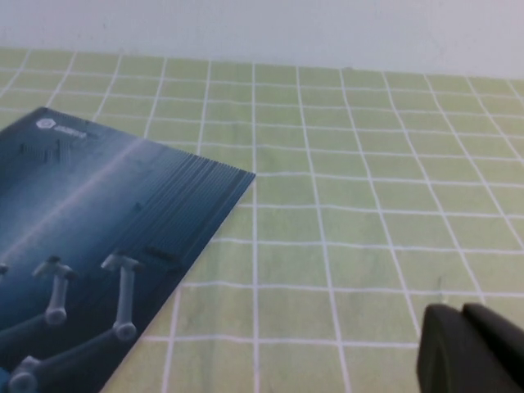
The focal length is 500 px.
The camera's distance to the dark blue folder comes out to 34.1 cm.
